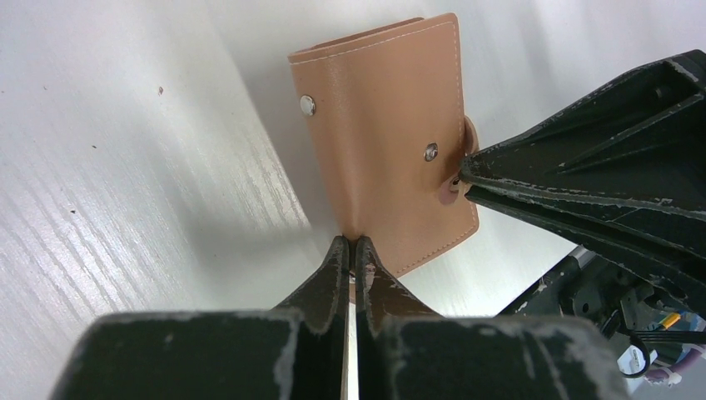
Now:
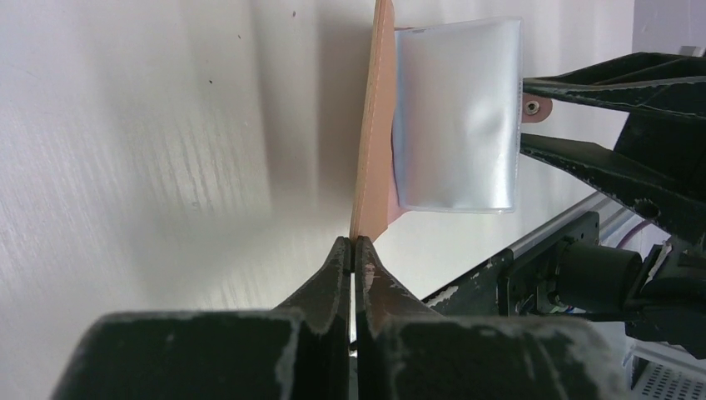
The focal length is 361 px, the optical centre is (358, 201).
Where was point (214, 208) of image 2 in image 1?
hidden
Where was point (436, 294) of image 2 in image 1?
hidden
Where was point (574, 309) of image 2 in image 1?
[693, 312]
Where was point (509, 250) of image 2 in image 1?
[572, 257]
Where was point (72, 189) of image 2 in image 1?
out of view
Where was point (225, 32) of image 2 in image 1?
[73, 148]
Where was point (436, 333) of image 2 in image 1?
on the gripper
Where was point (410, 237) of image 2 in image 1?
hidden
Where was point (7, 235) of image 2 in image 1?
out of view
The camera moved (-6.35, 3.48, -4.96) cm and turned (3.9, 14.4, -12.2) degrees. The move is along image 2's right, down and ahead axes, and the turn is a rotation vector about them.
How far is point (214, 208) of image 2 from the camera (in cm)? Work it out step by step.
Same point in image 1: hidden, so can't triangulate
Estimated depth ≈ 14.8 cm
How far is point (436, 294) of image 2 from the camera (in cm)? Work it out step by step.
Same point in image 1: hidden, so can't triangulate
Estimated depth ≈ 25.0 cm
